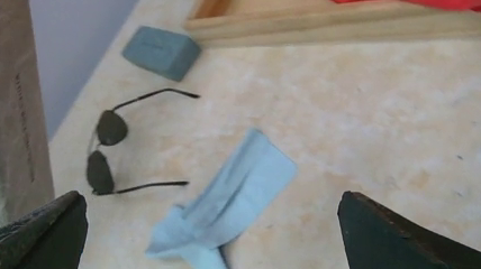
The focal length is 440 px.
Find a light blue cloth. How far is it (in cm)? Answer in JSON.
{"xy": [193, 232], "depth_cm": 50.3}
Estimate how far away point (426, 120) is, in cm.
41.3
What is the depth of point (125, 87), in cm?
77.1
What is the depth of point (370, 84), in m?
0.471
